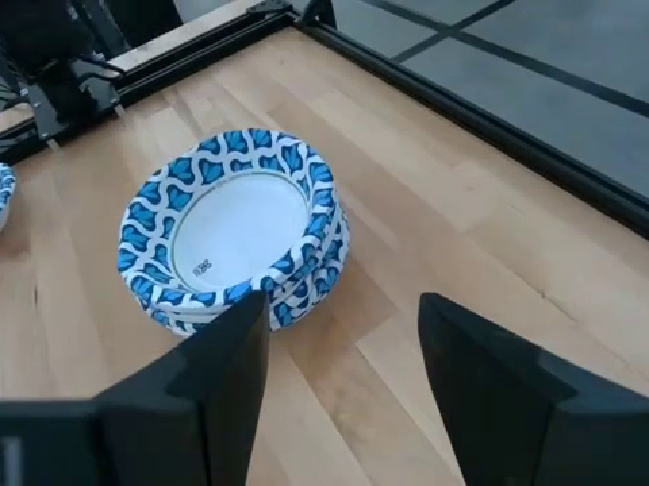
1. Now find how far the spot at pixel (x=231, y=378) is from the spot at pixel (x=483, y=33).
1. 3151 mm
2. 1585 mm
1
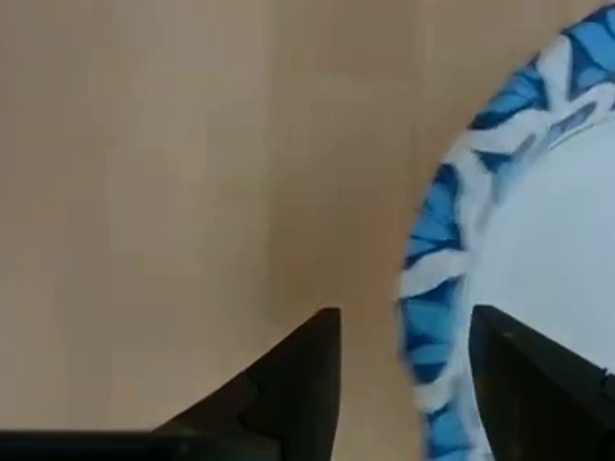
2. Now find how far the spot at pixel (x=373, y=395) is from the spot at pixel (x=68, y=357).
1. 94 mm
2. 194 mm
1
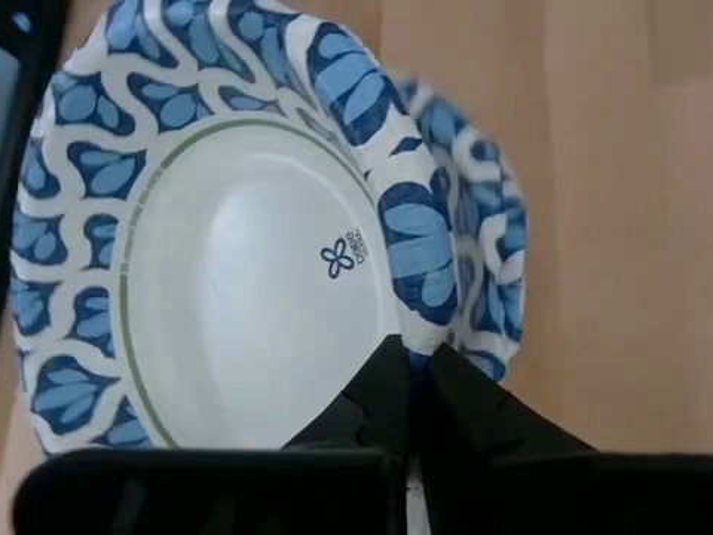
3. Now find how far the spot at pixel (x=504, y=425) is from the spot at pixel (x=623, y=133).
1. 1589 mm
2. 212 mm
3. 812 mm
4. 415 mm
2
